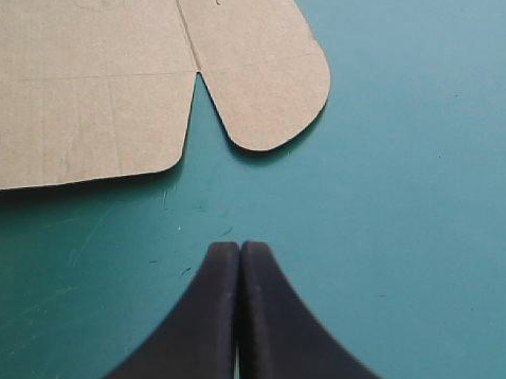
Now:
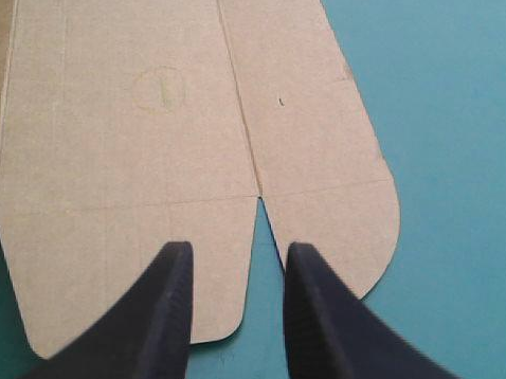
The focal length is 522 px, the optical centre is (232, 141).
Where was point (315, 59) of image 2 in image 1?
out of view
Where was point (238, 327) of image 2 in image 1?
[178, 163]
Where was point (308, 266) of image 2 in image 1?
on the gripper
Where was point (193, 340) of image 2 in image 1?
[132, 172]
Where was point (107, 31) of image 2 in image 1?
out of view
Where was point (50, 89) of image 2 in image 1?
out of view
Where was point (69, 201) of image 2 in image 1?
[6, 74]
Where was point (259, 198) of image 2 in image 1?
[198, 73]
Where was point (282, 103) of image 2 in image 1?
[218, 3]
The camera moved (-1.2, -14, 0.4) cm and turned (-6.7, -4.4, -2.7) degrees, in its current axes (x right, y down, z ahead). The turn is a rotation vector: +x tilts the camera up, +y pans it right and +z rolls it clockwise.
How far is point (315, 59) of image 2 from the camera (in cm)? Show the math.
Match in image 1: out of view, so can't triangulate
Depth ≈ 46.3 cm
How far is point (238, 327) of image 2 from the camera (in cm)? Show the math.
Match in image 1: (178, 163)
Lens distortion: small
With the camera's turn undone = (178, 163) rotated by (6.7, 4.4, 2.7) degrees = (219, 100)
Shift in y = 100 - 327 = -227 px
Pixels from centre = 100 - 141 = -41 px
Depth = (focal length · move down - pixels from centre · move ahead) / shift = (522 · (-14) - (-41) · 0.4) / (-227) = (-7308 - (-16.4)) / (-227) = -7291.6 / (-227) = 32.1 cm
